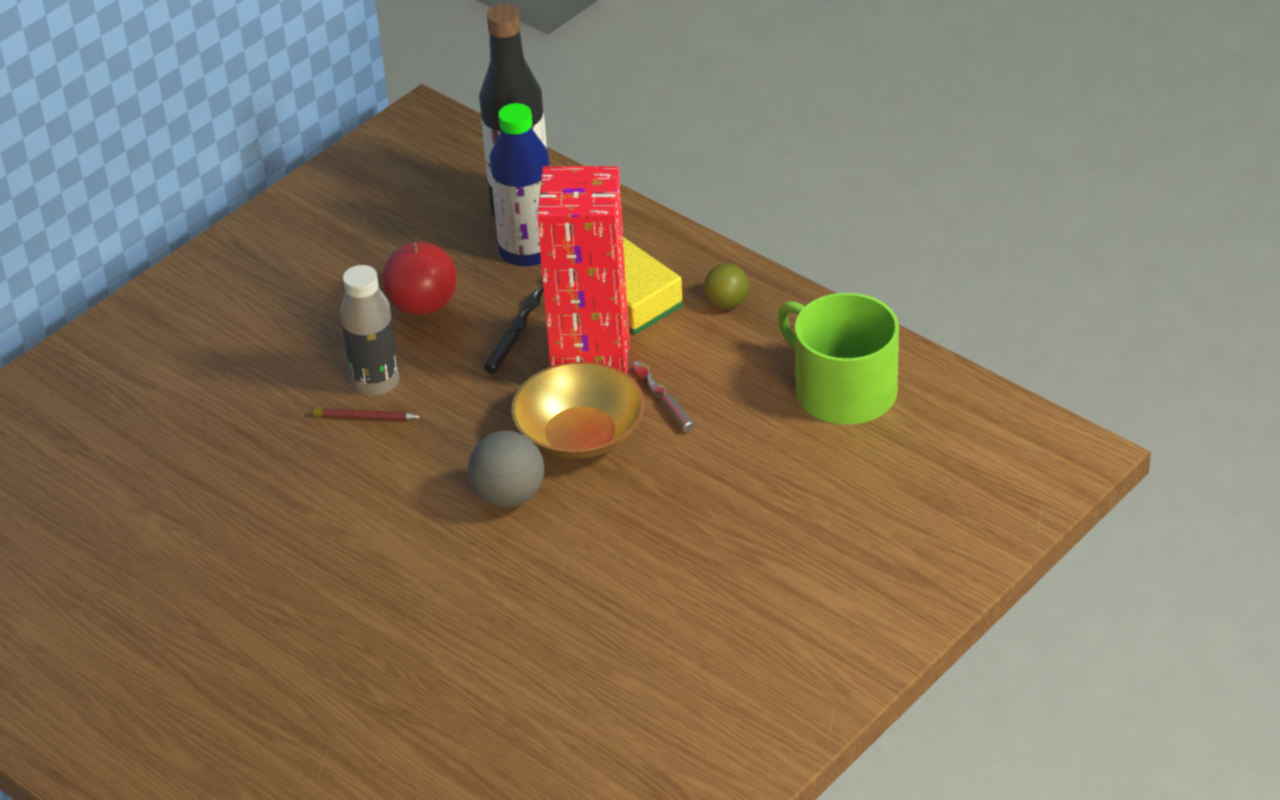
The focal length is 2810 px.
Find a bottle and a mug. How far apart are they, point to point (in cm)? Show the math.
Bottle: pixel (368, 333), depth: about 252.2 cm
Mug: pixel (844, 356), depth: about 257.7 cm
Gap across the image: about 43.2 cm
Depth gap = 257.7 - 252.2 = 5.5 cm
Distance = sqrt(gap across the image^2 + depth gap^2) = sqrt(43.2^2 + 5.5^2) = 43.5 cm
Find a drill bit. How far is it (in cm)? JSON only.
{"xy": [512, 333], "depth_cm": 260.9}
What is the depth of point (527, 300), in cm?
264.8
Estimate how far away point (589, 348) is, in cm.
253.3
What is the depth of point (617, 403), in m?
2.532
